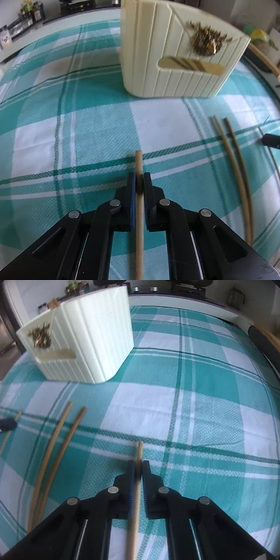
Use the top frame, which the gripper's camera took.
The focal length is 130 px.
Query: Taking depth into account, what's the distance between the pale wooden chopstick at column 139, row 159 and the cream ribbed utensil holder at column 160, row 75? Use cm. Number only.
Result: 9.9
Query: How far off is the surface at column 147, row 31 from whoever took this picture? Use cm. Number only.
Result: 9.1
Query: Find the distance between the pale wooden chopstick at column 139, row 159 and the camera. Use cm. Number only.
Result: 13.1
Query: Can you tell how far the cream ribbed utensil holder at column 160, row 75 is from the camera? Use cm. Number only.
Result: 14.3
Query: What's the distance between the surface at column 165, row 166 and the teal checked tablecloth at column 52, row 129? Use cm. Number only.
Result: 14.4
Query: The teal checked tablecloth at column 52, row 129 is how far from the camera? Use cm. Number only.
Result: 14.4
